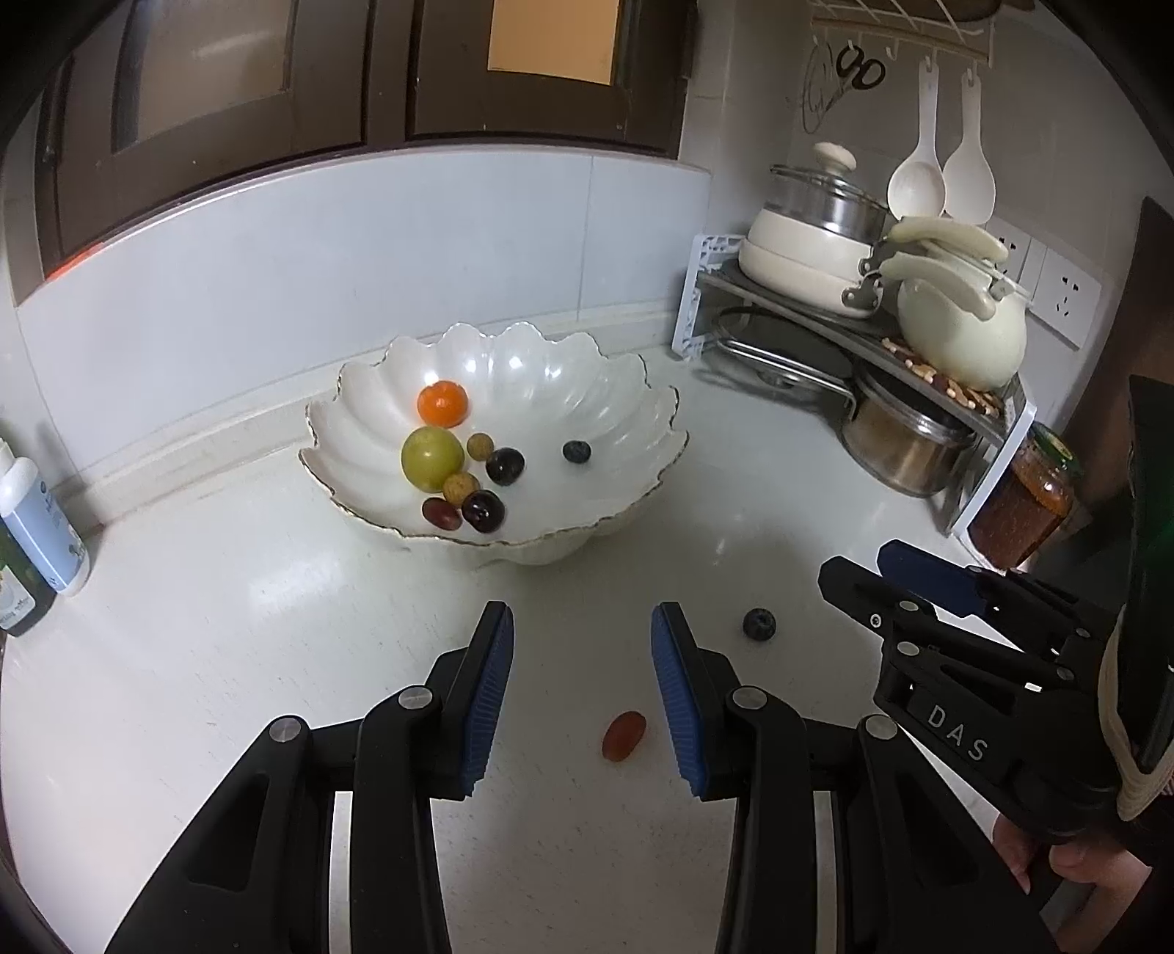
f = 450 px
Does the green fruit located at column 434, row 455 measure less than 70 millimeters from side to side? yes
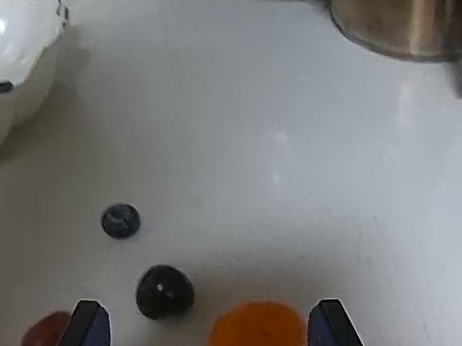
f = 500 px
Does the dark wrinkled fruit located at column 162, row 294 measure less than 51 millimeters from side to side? yes
